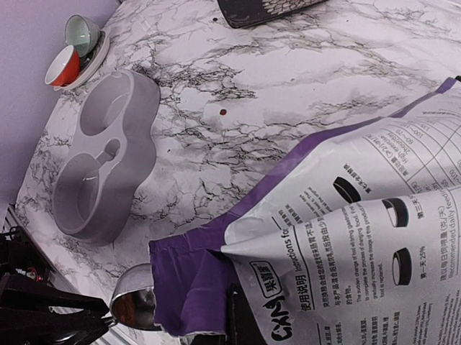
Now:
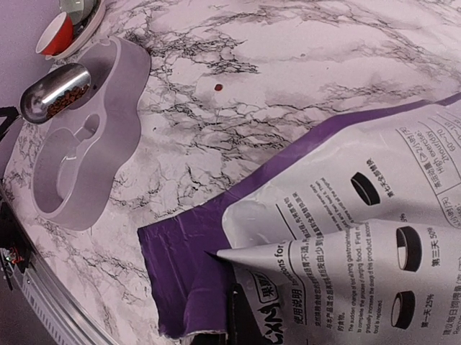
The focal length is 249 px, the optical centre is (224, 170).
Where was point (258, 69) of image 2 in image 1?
[256, 94]
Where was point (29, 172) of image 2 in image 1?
[44, 196]
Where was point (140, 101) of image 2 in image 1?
[153, 127]
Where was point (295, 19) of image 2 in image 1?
[284, 48]
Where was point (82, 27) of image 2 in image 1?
[88, 59]
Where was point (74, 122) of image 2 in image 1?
[94, 147]
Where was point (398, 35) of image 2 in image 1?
[373, 54]
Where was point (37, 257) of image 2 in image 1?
[56, 275]
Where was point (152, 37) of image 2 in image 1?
[158, 69]
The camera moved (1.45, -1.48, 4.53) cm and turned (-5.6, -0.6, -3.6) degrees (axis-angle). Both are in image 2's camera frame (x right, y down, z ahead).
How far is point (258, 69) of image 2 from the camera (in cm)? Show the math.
Same point in image 1: (256, 94)
Lens distortion: too large to triangulate
Depth by eye ≈ 27.0 cm
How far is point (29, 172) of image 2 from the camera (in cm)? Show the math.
Same point in image 1: (44, 196)
Lens distortion: too large to triangulate
Depth by eye ≈ 40.9 cm
